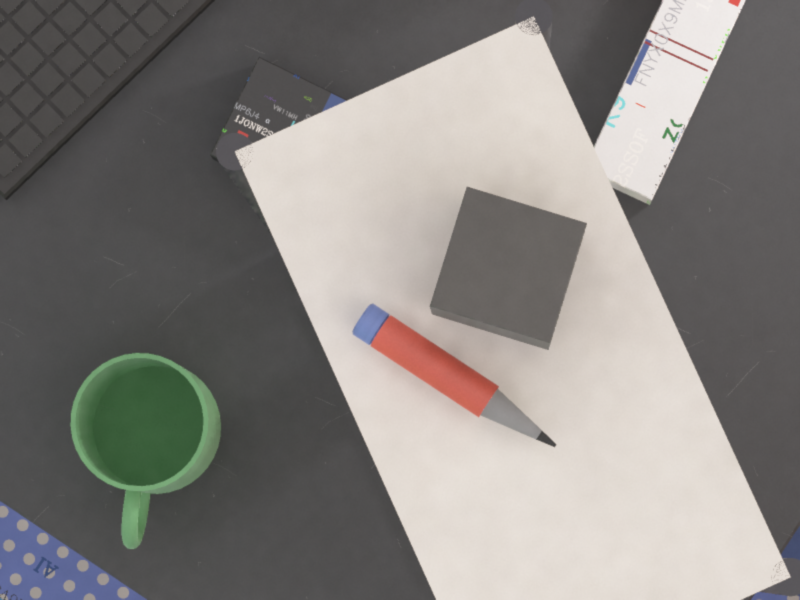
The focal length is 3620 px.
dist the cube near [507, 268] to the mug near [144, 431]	2.3 feet
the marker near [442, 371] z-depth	5.7 feet
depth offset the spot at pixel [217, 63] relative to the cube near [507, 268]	2.3 feet
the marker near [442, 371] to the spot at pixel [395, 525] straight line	2.1 feet
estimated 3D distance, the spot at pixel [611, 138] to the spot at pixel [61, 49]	1.2 feet
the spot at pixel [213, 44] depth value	7.8 feet
